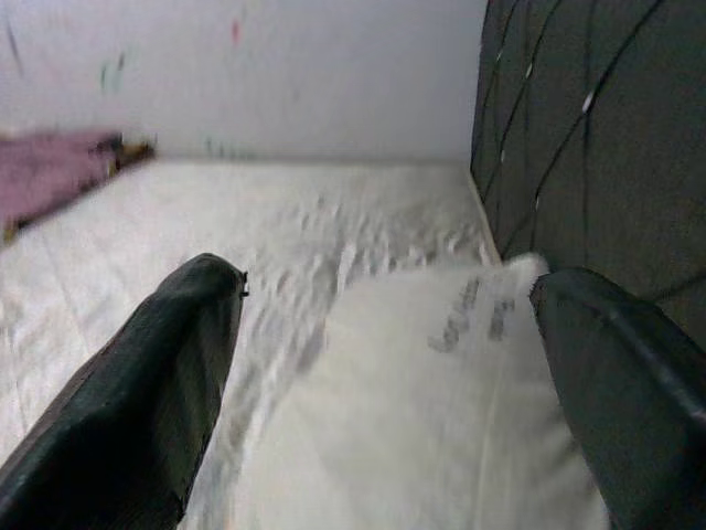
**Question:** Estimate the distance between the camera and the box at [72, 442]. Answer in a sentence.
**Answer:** I can't see the box here.

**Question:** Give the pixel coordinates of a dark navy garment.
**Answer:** No dark navy garment in view, so I can't say.

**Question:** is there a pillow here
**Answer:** Yes.

